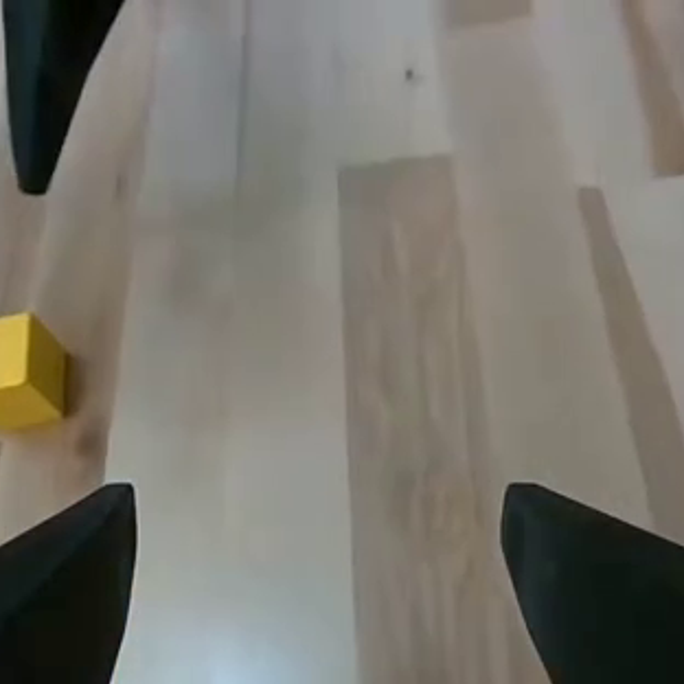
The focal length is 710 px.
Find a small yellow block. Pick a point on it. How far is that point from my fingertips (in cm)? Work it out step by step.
Where the fingertips would meet: at (317, 525), depth: about 11.0 cm
Small yellow block: at (9, 354), depth: about 25.1 cm
Ahead = object depth - fingertip depth = 25.1 - 11.0 = 14.1 cm
Right of the fingertips: about -9.6 cm
Down from the fingertips: about -3.6 cm
Total distance = sqrt(ahead^2 + right^2 + down^2) = sqrt(14.1^2 + (-9.6)^2 + (-3.6)^2) = 17.4 cm
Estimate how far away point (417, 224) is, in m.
0.276
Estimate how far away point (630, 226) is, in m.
0.257
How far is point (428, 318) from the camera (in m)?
0.257
